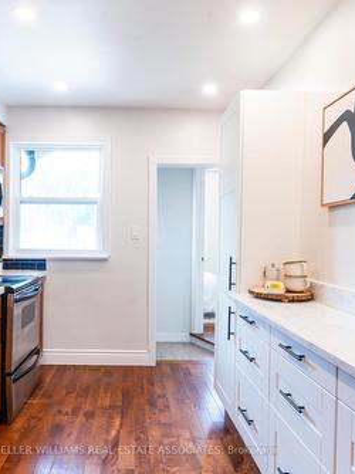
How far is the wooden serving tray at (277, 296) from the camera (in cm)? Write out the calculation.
Edge pixels: (249, 293), (314, 295)
True span: about 37.2 cm
Apparent span = sqrt((314 - 249)^2 + (295 - 293)^2) = 65 px
Focal length: about 360 px
Distance from the camera = focal length * true span / apparent span = 360 * 37.2 / 65 = 206.0 cm
